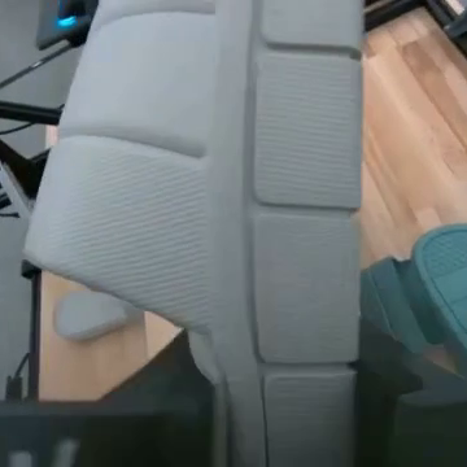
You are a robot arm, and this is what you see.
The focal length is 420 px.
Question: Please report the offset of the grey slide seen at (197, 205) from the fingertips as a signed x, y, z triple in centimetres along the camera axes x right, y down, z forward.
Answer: (-1.7, -2.4, -3.2)

